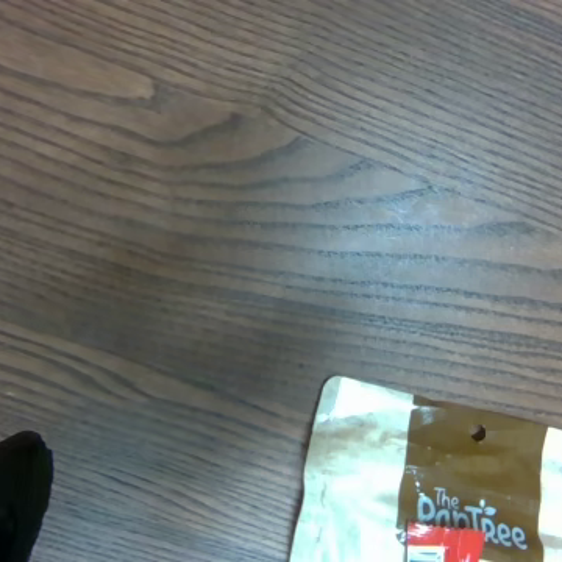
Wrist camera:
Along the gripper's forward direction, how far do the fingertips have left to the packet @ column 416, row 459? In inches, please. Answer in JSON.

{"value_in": 4.4}

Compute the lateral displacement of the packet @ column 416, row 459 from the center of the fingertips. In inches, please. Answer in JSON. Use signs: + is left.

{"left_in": -2.0}

